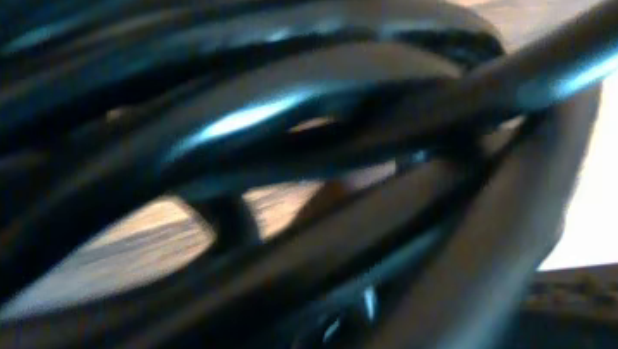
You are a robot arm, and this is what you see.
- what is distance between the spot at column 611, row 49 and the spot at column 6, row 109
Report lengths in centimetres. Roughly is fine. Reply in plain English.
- The distance separating the spot at column 611, row 49 and the spot at column 6, row 109 is roughly 6 centimetres.
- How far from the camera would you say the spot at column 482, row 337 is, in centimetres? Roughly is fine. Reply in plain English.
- The spot at column 482, row 337 lies at roughly 5 centimetres from the camera.
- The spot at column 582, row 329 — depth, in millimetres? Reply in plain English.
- The spot at column 582, row 329 sits 90 millimetres from the camera.
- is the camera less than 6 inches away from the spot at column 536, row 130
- yep
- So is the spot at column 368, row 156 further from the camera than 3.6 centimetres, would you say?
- yep
